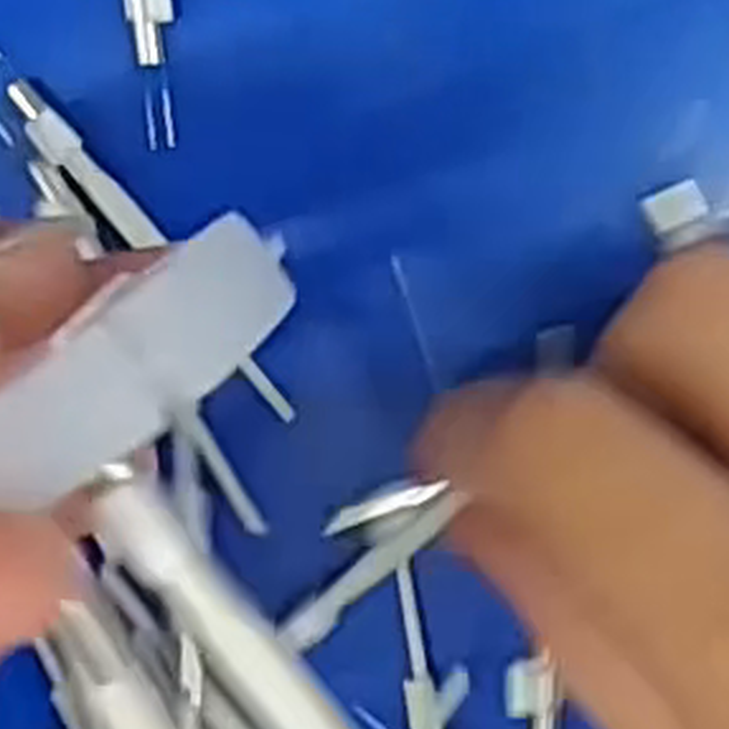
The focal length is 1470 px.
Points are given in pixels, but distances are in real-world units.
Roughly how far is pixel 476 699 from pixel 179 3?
0.123 metres

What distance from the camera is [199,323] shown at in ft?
0.382

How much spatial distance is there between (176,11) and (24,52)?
26 millimetres

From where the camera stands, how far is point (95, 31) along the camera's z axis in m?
0.232

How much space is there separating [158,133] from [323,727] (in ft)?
0.431

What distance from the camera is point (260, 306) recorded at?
4.77 inches

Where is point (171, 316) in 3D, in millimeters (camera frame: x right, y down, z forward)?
(-15, -4, 114)

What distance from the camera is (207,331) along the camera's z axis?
0.383 ft

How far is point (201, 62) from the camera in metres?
0.232

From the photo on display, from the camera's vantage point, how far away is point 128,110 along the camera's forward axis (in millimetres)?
233

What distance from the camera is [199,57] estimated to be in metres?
0.232

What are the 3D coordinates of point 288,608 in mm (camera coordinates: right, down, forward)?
(-13, 40, 244)

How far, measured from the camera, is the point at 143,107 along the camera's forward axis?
23.3 cm

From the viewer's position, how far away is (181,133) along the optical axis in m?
0.234

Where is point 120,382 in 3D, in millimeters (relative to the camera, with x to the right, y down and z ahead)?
(-18, 1, 111)
